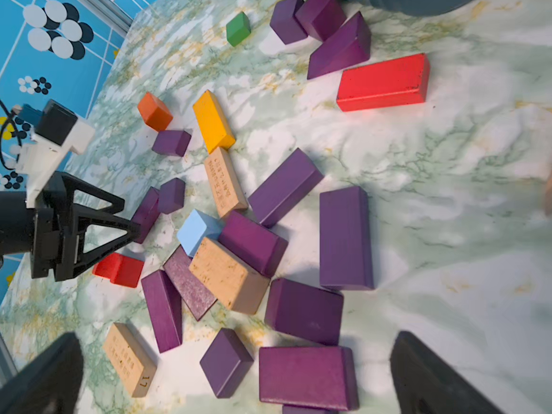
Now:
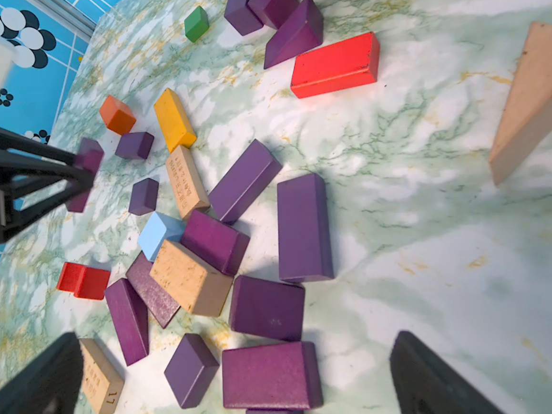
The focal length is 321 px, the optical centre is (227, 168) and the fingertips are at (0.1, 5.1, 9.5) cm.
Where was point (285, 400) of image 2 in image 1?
[322, 400]
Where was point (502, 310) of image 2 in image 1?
[546, 334]
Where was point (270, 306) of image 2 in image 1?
[308, 310]
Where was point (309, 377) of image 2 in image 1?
[347, 380]
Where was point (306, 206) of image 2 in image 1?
[349, 218]
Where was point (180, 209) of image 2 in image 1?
[218, 209]
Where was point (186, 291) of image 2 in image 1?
[226, 287]
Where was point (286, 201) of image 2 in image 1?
[328, 211]
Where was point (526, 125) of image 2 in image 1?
out of view
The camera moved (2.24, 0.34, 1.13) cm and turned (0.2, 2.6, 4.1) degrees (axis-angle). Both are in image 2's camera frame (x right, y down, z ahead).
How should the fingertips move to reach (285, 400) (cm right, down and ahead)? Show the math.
Match in image 1: (322, 400)
Lens distortion: small
Without the rotation = (322, 400) rotated by (-0.2, -2.6, -4.1) degrees = (323, 392)
Disparity in x = 323 − 285 = 38 px
Pixels from centre = 323 − 227 = 96 px
Depth = (focal length × move right − pixels from centre × move ahead) ÷ disparity = (321 × 2.24 − 96 × 1.13) ÷ 38 = (719.04 − 108.48) ÷ 38 = 610.56 ÷ 38 = 16.1 cm
Right of the camera ≈ 2.9 cm
Down from the camera ≈ 10.9 cm
Offset = (right, down, depth) − fingertips = (2.9, 10.9, 16.1) − (0.1, 5.1, 9.5) = (2.8, 5.8, 6.6) cm
Is that point where the fingertips would close? no
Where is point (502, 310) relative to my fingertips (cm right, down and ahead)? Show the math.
Match in image 1: (546, 334)
Lens distortion: small
Without the rotation = (546, 334) rotated by (-0.2, -2.6, -4.1) degrees = (529, 306)
Disparity in x = 529 − 502 = 27 px
Pixels from centre = 529 − 227 = 302 px
Depth = (focal length × move right − pixels from centre × move ahead) ÷ disparity = (321 × 2.24 − 302 × 1.13) ÷ 27 = (719.04 − 341.26) ÷ 27 = 377.78 ÷ 27 = 14.0 cm
Right of the camera ≈ 12.0 cm
Down from the camera ≈ 5.8 cm
Offset = (right, down, depth) − fingertips = (12.0, 5.8, 14.0) − (0.1, 5.1, 9.5) = (11.9, 0.7, 4.5) cm
Is that point where the fingertips would close? no
